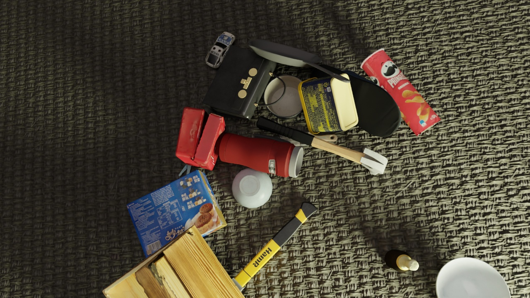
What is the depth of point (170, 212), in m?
0.926
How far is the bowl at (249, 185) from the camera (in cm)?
96.6
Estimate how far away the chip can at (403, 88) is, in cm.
95.2
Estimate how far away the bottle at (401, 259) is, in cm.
81.3
